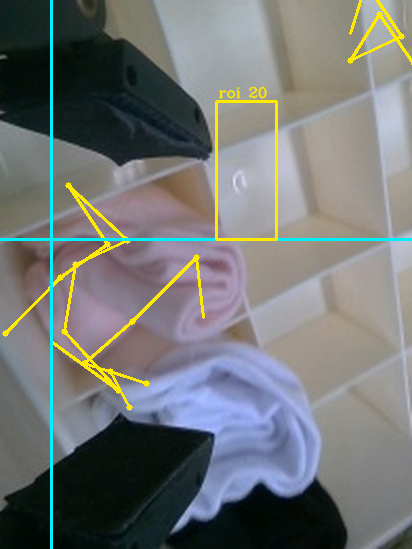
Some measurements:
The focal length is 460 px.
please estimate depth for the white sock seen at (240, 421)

0.159 m

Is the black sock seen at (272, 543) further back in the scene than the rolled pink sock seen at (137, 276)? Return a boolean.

True

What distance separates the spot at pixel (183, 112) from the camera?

0.084 m

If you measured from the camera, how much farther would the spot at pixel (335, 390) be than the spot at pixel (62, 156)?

0.030 m

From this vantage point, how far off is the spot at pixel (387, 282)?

0.188 m

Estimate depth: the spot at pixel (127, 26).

0.129 m

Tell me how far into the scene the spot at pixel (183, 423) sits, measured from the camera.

0.148 m

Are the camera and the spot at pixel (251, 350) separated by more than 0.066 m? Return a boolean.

True

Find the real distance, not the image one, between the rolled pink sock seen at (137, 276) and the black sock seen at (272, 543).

0.120 m

